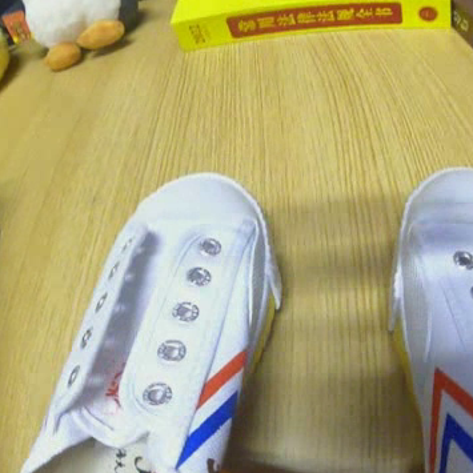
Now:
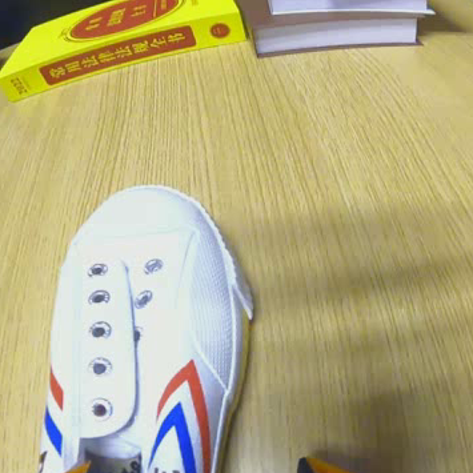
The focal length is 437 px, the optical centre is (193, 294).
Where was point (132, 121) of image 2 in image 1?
[367, 91]
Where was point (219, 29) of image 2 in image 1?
[427, 12]
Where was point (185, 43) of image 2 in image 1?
[392, 19]
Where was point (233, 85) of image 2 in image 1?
[462, 73]
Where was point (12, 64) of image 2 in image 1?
[185, 11]
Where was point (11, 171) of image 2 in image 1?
[220, 126]
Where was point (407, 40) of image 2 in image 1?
out of view
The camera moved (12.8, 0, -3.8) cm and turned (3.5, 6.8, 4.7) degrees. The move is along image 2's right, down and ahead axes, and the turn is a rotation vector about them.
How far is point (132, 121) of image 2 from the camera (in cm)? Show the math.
Same point in image 1: (367, 91)
Lens distortion: too large to triangulate
Estimated depth ≈ 32.5 cm
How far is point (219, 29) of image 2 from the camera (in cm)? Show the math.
Same point in image 1: (427, 12)
Lens distortion: too large to triangulate
Estimated depth ≈ 34.8 cm
